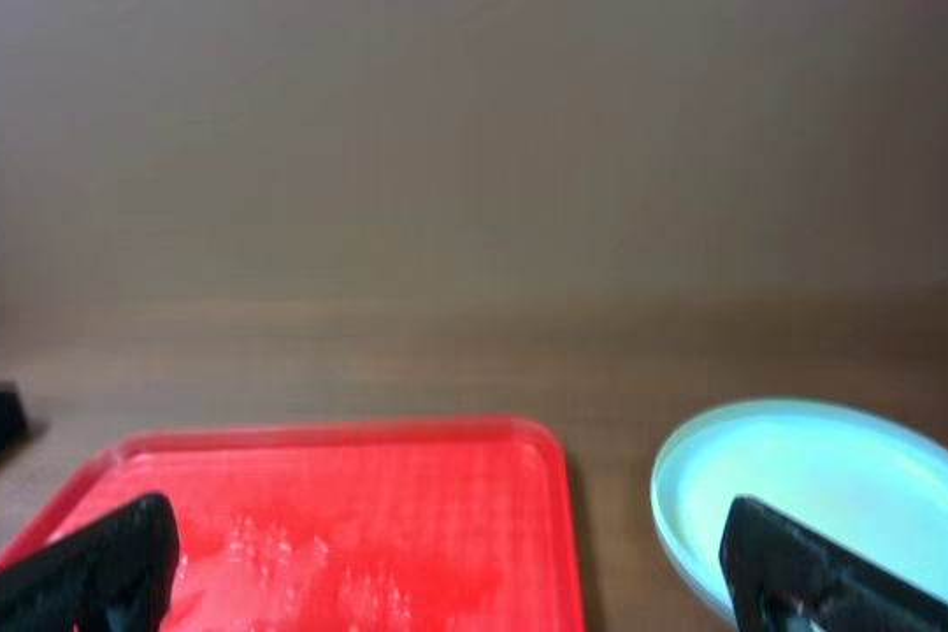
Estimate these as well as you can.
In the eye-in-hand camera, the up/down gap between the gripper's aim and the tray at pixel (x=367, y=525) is 228mm down.
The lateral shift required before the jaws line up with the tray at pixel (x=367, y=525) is 59mm left.
